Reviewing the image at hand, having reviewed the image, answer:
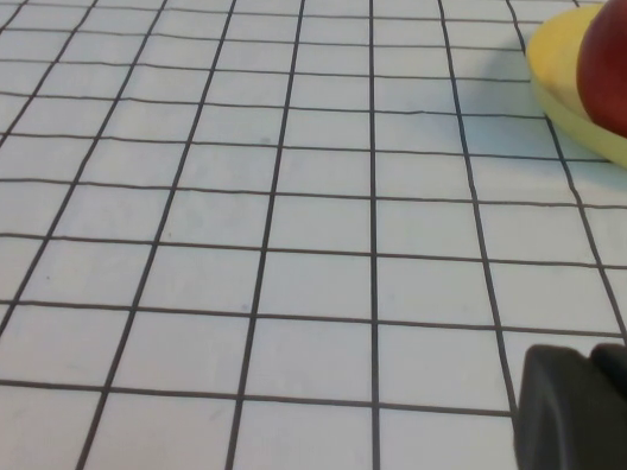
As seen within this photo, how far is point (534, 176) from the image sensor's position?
35.5 centimetres

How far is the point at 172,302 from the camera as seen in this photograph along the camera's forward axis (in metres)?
0.29

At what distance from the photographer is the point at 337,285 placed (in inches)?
11.85

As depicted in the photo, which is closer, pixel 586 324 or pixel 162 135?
pixel 586 324

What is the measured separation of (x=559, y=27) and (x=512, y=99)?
7.2 centimetres

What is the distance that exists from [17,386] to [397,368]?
14.1 centimetres

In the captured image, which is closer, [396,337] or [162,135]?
[396,337]

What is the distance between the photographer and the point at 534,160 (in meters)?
0.36

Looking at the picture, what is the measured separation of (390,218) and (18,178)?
0.18 meters

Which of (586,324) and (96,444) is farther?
(586,324)

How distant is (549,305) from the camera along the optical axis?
29.2cm

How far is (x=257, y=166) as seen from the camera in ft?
1.19

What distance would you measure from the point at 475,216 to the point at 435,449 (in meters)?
0.13

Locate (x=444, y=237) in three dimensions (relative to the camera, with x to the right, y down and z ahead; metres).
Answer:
(0.059, 0.001, 0.323)

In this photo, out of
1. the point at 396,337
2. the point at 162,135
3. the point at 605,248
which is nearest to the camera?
the point at 396,337

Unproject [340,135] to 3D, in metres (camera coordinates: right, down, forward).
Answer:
(0.014, -0.053, 0.383)

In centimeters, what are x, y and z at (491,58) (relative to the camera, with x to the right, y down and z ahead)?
(10.8, -10.8, 44.4)

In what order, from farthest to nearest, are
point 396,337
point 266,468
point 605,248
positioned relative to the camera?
point 605,248 > point 396,337 > point 266,468

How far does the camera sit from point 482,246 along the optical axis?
0.32 m

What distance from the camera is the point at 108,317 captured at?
0.946 ft

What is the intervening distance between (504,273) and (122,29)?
310 millimetres

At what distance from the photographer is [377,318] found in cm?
28.7

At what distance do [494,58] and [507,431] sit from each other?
0.27 meters
